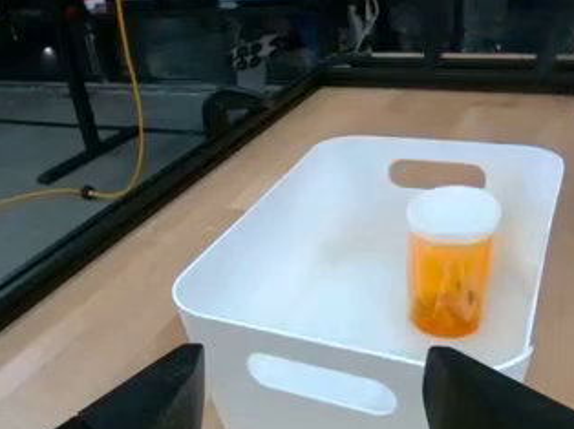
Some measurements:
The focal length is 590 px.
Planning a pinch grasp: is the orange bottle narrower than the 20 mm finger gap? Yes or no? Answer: no
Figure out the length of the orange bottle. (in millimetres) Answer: 79 mm
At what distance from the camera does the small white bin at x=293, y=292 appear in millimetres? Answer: 351 mm
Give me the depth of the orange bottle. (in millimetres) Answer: 298 mm
